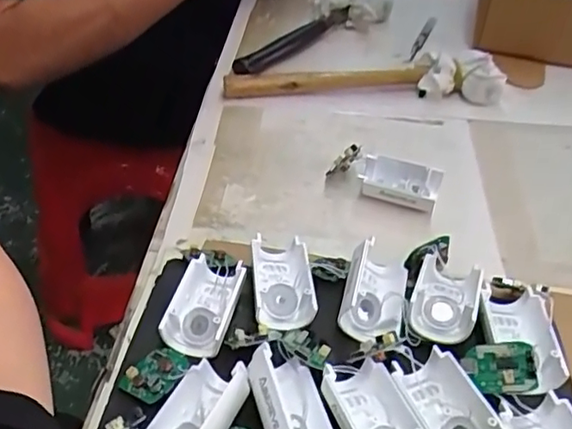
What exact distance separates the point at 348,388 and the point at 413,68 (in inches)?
13.88

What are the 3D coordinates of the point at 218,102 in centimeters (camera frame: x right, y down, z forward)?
(-6.2, -10.3, 54.4)

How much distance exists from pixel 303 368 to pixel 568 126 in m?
0.374

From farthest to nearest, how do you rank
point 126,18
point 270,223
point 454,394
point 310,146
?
point 126,18, point 310,146, point 270,223, point 454,394

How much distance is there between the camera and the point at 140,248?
4.653 ft

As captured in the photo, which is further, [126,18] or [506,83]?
[126,18]

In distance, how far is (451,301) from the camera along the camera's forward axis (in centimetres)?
34.1

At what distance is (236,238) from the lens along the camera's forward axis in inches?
16.12

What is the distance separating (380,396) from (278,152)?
23.1 centimetres

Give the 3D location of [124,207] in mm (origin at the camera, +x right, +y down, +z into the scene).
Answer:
(-394, -18, 1430)

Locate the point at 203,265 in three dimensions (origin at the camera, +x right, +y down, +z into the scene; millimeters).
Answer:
(-50, 31, 359)

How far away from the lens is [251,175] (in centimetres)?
47.6

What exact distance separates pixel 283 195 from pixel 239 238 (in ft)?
0.225

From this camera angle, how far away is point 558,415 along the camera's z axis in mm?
294

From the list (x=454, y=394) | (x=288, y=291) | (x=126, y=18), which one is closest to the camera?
(x=454, y=394)

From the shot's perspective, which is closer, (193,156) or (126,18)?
(193,156)

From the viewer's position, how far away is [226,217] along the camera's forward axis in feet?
1.419

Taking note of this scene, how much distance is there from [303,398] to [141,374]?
85 mm

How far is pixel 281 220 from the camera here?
43.3cm

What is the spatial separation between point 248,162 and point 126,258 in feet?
3.345

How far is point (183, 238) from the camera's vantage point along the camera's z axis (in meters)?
0.414

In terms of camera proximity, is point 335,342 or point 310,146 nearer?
point 335,342

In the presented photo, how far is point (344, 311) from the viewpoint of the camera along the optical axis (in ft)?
1.069
